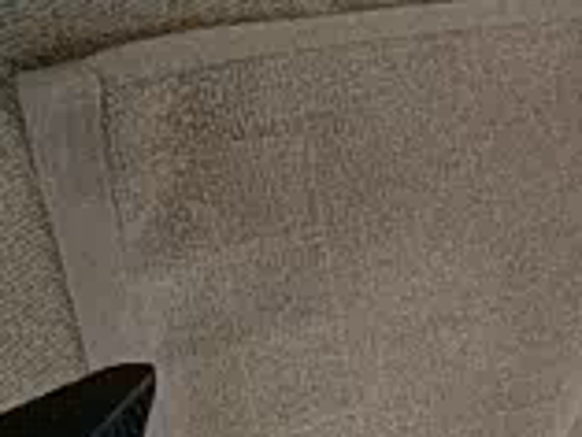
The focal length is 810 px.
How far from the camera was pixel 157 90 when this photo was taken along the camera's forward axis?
236 mm

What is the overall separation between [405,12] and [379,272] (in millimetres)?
85

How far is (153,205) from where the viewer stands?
0.242 m

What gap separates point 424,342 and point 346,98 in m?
0.087

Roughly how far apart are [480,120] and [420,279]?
0.058m

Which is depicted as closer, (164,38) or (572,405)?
(164,38)

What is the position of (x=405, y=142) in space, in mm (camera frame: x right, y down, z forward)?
(38, -25, 261)

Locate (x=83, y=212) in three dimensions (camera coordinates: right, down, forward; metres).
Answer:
(-0.055, -0.002, 0.238)

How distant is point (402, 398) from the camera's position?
27.5cm

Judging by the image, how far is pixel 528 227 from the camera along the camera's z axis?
279 millimetres

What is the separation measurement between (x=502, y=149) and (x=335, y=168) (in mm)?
60

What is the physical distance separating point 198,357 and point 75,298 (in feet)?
0.128

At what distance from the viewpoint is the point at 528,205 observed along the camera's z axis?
0.909ft

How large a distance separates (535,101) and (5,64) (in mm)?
163

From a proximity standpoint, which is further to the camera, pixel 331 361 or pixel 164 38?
pixel 331 361

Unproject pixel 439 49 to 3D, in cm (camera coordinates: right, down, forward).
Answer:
(4.9, -5.5, 25.9)

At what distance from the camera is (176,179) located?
243 mm

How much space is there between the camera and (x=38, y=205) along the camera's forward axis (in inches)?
9.36

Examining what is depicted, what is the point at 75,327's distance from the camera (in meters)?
0.245

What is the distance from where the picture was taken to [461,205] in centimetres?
27.0
